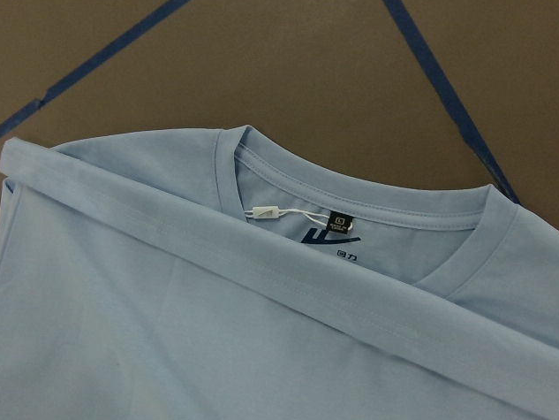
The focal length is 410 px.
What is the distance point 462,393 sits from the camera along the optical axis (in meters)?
0.255

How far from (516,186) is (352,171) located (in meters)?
0.099

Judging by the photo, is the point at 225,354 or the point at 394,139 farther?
the point at 225,354

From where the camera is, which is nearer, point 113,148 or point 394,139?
point 394,139

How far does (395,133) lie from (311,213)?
76 mm

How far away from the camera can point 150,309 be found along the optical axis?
0.303 metres

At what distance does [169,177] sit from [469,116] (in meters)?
0.208

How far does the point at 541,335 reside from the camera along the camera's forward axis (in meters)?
0.244

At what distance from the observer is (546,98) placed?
0.243 metres

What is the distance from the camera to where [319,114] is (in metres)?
0.276

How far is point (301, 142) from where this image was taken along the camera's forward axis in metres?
0.279

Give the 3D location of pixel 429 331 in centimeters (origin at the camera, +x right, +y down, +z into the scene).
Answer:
(9.5, 7.6, 25.8)

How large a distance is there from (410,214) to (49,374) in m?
0.301

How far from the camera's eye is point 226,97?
292 millimetres

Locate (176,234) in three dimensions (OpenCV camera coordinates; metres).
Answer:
(-0.075, 0.018, 0.298)

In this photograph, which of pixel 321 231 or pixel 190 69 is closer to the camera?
pixel 321 231

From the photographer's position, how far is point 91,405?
1.032 feet

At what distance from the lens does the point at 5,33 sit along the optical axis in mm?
338

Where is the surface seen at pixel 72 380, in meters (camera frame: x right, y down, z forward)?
(-0.161, 0.133, 0.319)

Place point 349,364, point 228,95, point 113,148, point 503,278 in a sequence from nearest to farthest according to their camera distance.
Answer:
point 503,278
point 349,364
point 228,95
point 113,148

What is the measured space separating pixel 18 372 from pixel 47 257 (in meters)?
0.098

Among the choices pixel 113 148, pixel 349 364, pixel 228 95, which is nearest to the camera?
pixel 349 364

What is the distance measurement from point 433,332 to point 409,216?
74 mm
